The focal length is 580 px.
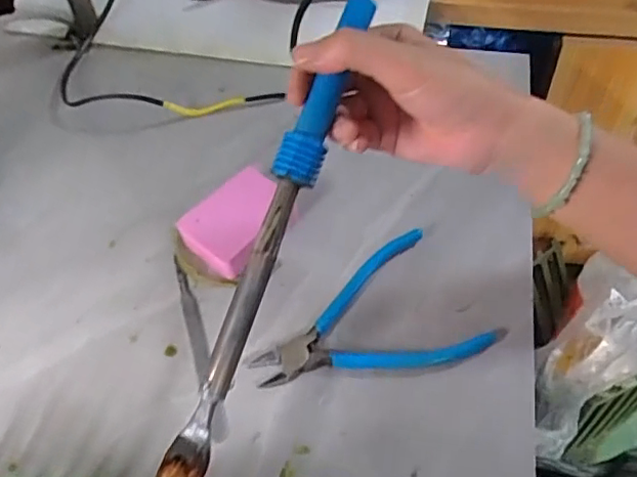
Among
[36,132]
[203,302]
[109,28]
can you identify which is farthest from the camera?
[109,28]

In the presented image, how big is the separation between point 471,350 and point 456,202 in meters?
0.122

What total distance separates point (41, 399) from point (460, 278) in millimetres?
289

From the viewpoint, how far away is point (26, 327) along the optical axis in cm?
42.8

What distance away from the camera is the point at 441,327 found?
39.0 cm

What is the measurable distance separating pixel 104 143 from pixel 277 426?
29.8cm

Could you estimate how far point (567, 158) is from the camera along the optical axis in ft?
1.101

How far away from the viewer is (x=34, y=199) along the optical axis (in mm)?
496

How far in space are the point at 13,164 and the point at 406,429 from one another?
39.9cm

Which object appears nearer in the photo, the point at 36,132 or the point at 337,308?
the point at 337,308

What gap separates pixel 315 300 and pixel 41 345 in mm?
190

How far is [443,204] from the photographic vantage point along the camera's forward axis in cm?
44.0

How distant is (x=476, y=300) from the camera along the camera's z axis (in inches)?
15.77

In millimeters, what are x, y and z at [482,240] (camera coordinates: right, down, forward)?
(124, 1, 429)

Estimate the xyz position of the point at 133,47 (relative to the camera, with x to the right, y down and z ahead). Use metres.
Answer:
(-0.188, -0.196, 0.600)

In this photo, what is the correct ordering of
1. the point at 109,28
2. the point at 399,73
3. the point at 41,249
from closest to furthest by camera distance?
1. the point at 399,73
2. the point at 41,249
3. the point at 109,28

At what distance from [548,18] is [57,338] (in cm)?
53.9

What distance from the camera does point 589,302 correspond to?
81.5cm

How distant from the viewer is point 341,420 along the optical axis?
1.188 ft

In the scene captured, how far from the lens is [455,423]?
0.356 meters

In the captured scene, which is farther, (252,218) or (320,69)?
(252,218)

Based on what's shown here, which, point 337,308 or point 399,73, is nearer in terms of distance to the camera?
point 399,73

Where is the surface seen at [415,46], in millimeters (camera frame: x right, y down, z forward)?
(53, -105, 310)
